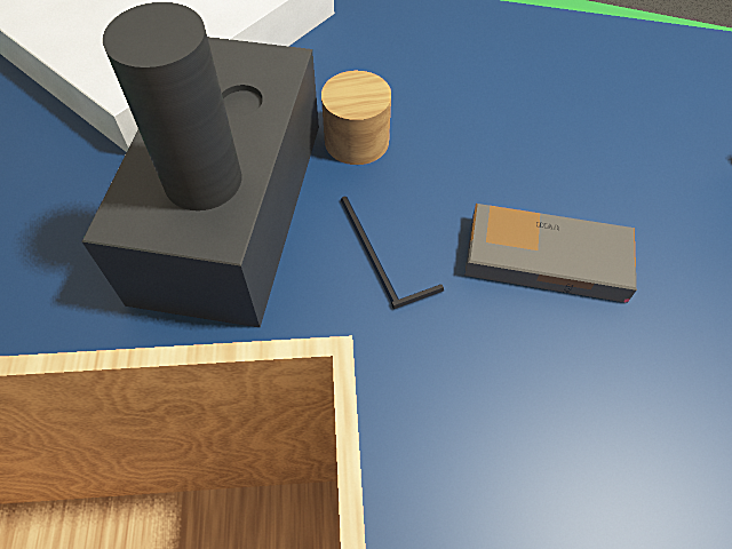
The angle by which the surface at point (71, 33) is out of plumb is 90°.
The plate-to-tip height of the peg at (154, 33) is 63 mm.
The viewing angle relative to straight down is 32°.
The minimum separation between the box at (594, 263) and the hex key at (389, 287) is 11 mm.
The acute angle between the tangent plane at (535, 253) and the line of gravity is 90°.
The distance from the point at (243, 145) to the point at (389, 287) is 81 mm.
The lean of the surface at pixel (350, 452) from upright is 90°.
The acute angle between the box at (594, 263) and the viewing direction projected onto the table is 79°.
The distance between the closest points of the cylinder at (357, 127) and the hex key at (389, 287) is 21 mm.
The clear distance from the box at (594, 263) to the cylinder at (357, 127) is 54 mm.
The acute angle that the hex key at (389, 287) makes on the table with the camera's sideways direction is 68°.
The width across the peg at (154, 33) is 28 mm.
